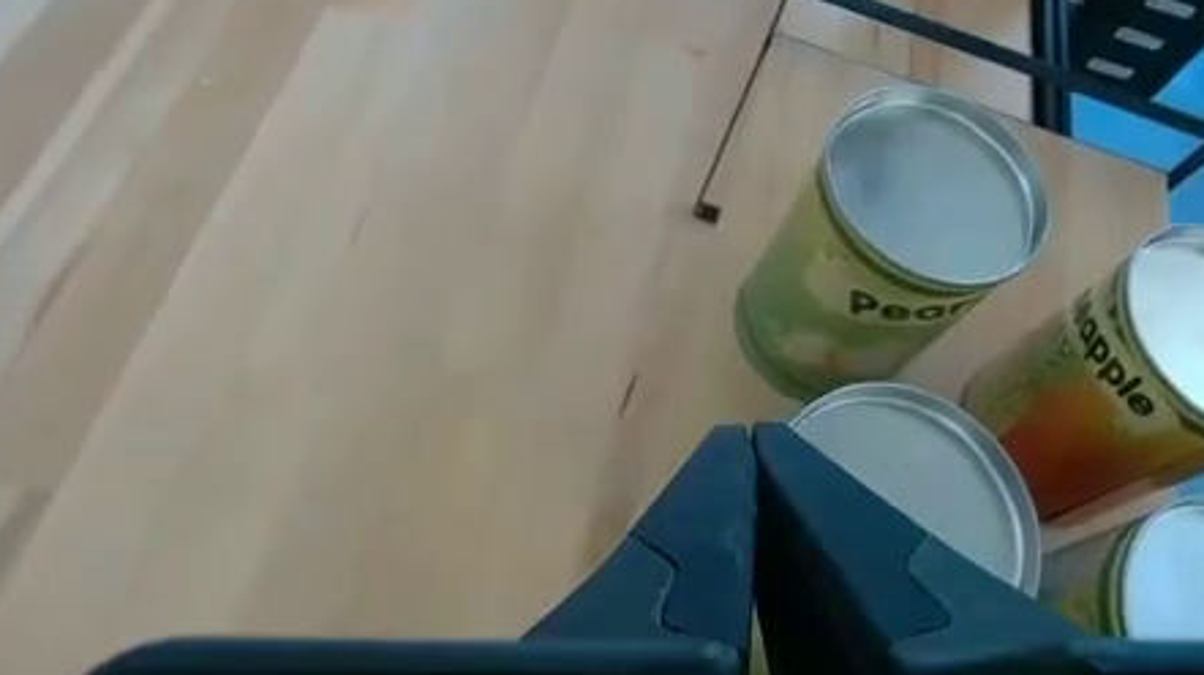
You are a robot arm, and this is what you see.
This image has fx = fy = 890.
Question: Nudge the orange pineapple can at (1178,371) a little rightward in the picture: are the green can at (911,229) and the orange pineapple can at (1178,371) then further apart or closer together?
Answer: Further apart.

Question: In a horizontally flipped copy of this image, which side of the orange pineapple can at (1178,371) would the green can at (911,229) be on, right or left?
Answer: Right.

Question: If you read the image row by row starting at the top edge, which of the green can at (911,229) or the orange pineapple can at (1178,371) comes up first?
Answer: The green can.

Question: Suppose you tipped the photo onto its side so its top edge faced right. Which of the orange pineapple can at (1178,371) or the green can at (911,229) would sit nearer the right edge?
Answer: The green can.

